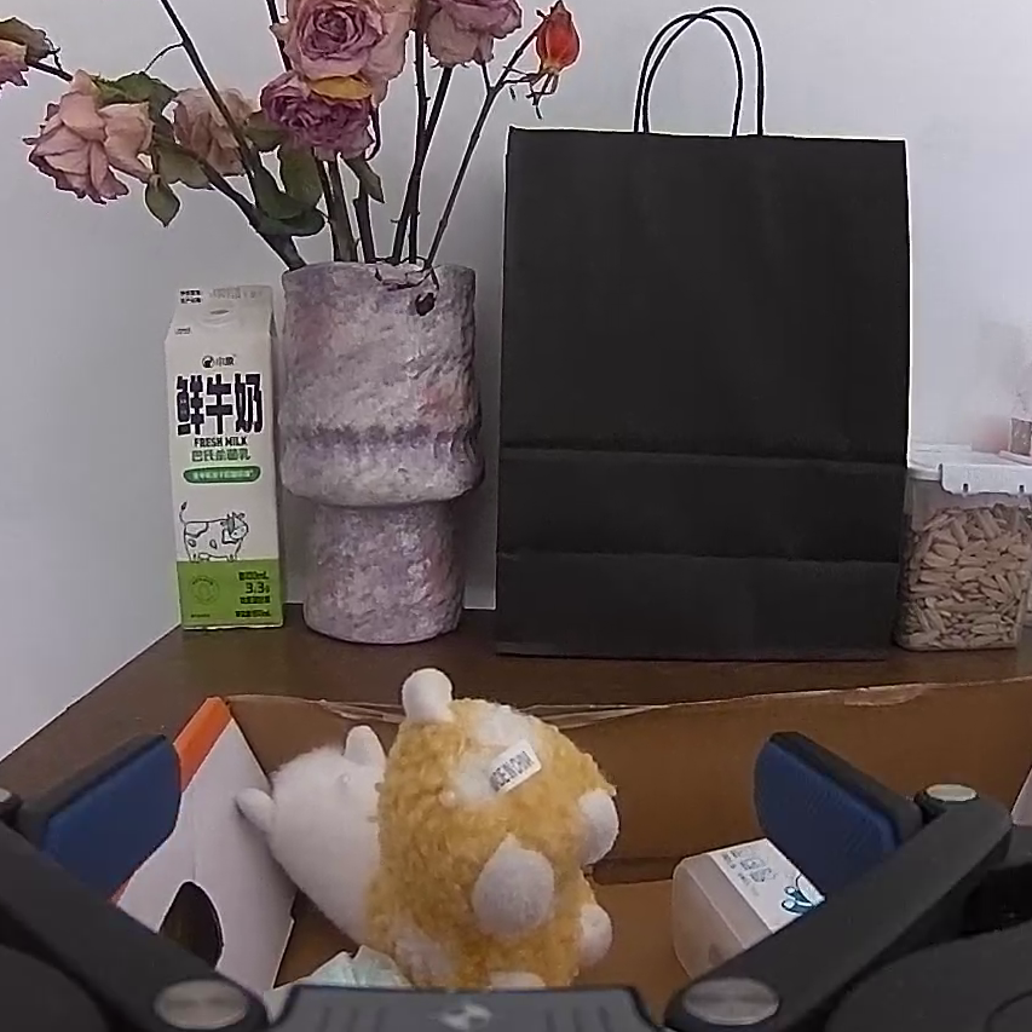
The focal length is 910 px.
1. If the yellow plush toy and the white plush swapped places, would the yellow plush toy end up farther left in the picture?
yes
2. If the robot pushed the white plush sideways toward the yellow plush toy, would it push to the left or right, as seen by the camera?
right
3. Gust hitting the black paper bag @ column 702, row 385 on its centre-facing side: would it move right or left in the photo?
right
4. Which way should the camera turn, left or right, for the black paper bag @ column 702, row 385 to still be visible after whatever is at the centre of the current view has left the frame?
right
